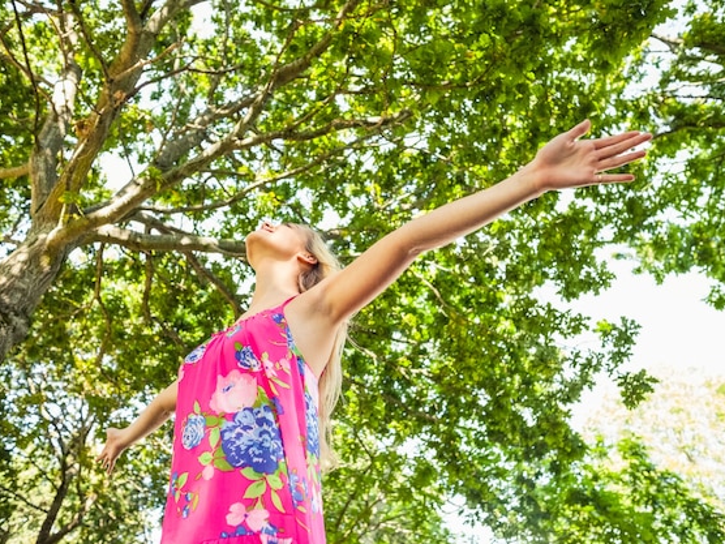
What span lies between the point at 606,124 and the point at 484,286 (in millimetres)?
2501

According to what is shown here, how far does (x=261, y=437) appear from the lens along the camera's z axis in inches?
66.8

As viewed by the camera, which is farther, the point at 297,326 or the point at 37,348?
the point at 37,348

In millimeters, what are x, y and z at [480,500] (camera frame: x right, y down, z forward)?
(2634, 5100, 12170)

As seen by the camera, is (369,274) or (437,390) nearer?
(369,274)

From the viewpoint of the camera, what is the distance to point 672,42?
8.18m

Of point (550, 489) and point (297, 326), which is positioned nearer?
point (297, 326)

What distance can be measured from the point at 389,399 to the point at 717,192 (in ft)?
20.1

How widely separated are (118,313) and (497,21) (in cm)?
770

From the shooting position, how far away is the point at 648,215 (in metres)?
8.20

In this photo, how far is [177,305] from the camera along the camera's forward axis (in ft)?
26.9

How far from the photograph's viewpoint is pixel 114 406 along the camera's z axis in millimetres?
8726

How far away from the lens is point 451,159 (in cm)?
681

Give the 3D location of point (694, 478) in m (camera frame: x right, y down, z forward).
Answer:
(17.91, 11.12, 29.65)

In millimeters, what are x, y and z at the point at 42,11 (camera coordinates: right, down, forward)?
(-2699, -2198, 4508)

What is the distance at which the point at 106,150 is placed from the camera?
29.1ft

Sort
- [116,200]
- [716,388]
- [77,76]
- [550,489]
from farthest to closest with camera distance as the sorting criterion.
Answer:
[716,388], [550,489], [77,76], [116,200]

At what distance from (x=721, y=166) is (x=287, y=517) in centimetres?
917

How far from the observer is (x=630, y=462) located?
13.9 meters

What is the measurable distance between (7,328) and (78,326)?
641cm

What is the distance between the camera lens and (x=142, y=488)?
12.3 m

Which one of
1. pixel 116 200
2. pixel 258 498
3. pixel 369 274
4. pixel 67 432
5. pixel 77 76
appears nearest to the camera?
pixel 258 498

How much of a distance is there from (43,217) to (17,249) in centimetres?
51
